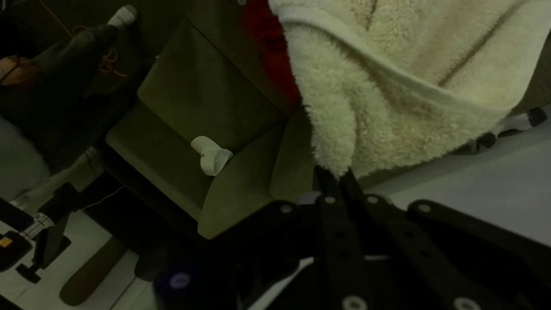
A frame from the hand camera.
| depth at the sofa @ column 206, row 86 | 1.34 m. |
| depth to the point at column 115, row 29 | 1.52 m. |
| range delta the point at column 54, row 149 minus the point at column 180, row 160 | -0.41 m. |
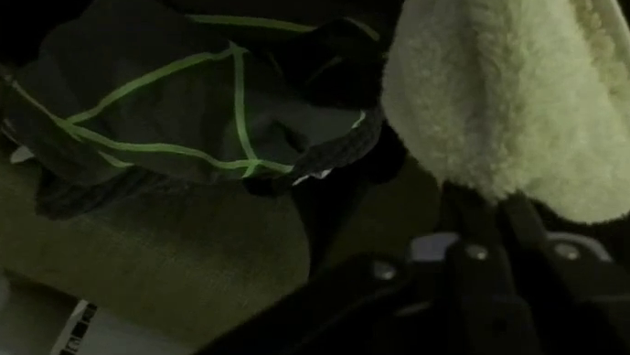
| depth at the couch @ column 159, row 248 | 0.80 m. |
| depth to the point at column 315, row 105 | 0.55 m. |
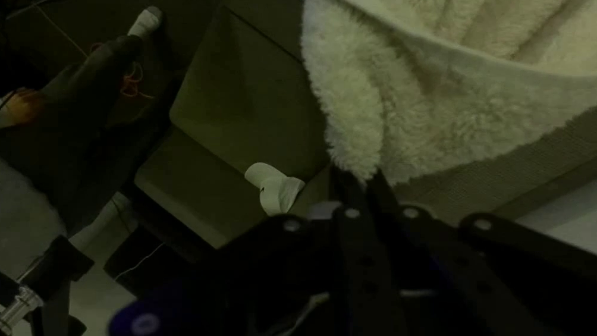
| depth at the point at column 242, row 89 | 1.33 m. |
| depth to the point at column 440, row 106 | 0.16 m. |
